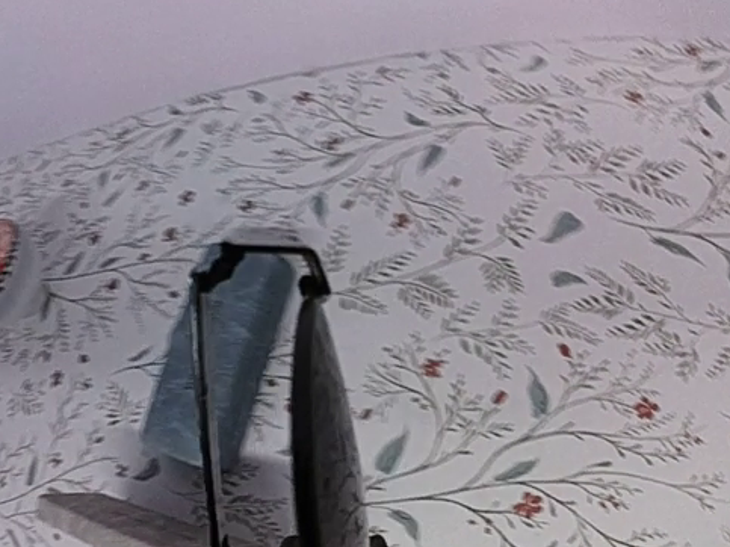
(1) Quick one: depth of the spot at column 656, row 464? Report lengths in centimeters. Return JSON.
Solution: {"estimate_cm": 25.4}
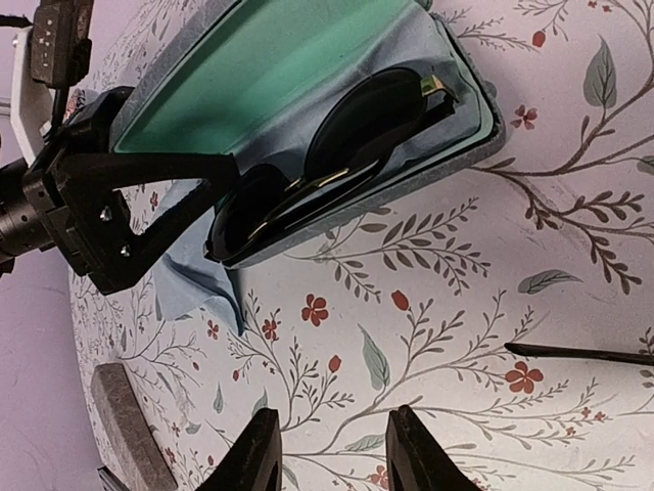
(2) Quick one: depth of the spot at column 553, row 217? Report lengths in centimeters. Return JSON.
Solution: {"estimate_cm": 11.1}
